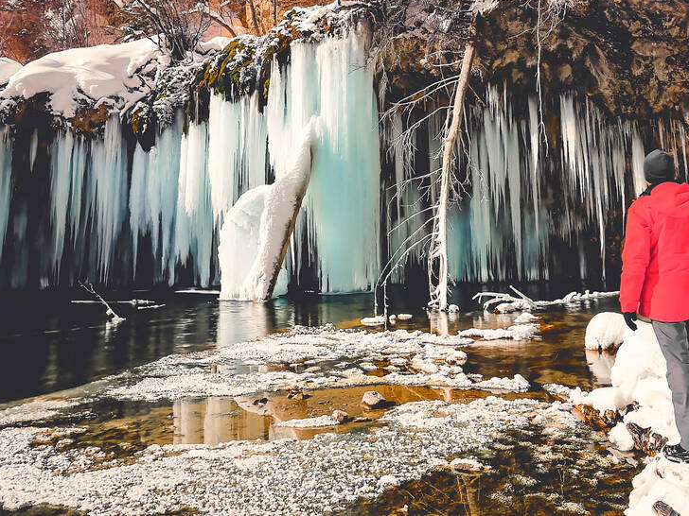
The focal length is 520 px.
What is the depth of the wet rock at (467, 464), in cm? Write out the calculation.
Edge pixels: (449, 463), (491, 468)
True span ≈ 19.7 cm
Span in pixels = √((491 - 449)² + (468 - 463)²) = 42 px
Distance from the camera = focal length × true span / span in pixels = 520 × 19.7 / 42 = 243.9 cm
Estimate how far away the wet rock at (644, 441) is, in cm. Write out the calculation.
Edge pixels: (625, 425), (666, 443)
True span ≈ 21.9 cm
Span in pixels = √((666 - 625)² + (443 - 425)²) = 45 px
Distance from the camera = focal length × true span / span in pixels = 520 × 21.9 / 45 = 253.1 cm
